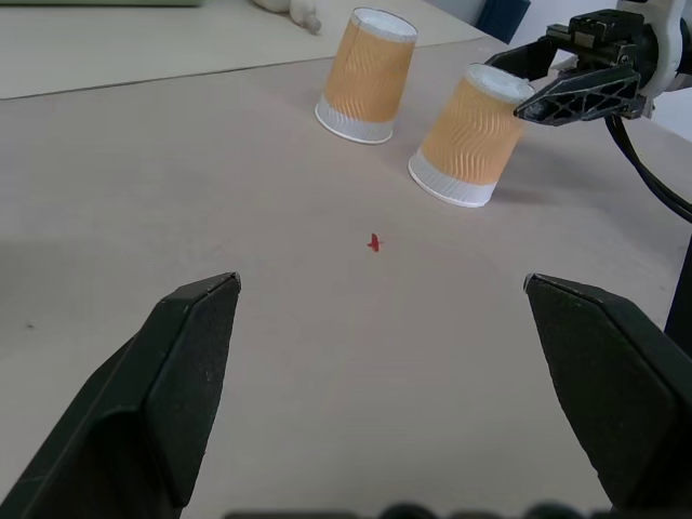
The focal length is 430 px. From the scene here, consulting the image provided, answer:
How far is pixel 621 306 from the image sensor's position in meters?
0.074

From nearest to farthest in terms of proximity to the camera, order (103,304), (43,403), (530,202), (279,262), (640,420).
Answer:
1. (640,420)
2. (43,403)
3. (103,304)
4. (279,262)
5. (530,202)

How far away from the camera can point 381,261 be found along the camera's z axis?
0.263 meters

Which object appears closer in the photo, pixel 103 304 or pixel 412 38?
pixel 103 304

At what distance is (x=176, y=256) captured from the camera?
0.221 m

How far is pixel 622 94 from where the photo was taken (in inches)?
11.09

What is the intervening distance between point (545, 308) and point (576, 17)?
312 millimetres

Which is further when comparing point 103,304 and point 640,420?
point 103,304

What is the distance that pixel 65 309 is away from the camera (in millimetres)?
185

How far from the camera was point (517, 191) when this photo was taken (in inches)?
14.80

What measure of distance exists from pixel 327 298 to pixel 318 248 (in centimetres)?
3.9

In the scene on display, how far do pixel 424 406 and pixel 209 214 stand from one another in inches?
6.25

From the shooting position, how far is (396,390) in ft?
0.655

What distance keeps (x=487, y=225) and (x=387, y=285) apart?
0.119 metres

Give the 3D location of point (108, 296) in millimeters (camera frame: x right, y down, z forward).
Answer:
(-111, 17, 195)

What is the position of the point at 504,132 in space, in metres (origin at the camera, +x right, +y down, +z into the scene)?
(0.111, -0.092, 0.307)

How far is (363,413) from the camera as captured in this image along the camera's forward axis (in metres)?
0.187

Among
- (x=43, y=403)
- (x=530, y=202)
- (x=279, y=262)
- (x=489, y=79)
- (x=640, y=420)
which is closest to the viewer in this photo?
(x=640, y=420)

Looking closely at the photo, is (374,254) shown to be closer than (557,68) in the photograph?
Yes

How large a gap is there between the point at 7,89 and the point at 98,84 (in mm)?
56

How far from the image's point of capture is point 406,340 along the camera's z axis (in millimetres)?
224

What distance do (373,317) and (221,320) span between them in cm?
14.6

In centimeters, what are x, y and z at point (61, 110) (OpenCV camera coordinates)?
(-19.2, -10.0, 27.9)
